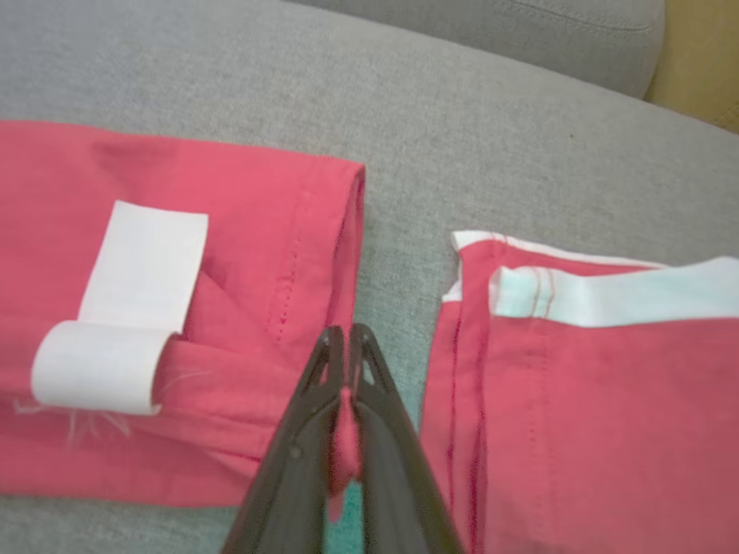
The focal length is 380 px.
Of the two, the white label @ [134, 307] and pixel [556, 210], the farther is pixel [556, 210].
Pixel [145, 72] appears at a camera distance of 16.5 centimeters.
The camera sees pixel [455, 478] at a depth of 10.7 centimeters.
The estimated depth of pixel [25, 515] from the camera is 8.8 centimeters.
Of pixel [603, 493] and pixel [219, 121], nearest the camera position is pixel [603, 493].
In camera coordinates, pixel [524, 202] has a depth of 16.7 centimeters.
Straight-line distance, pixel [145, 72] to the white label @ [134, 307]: 12.5 centimeters.
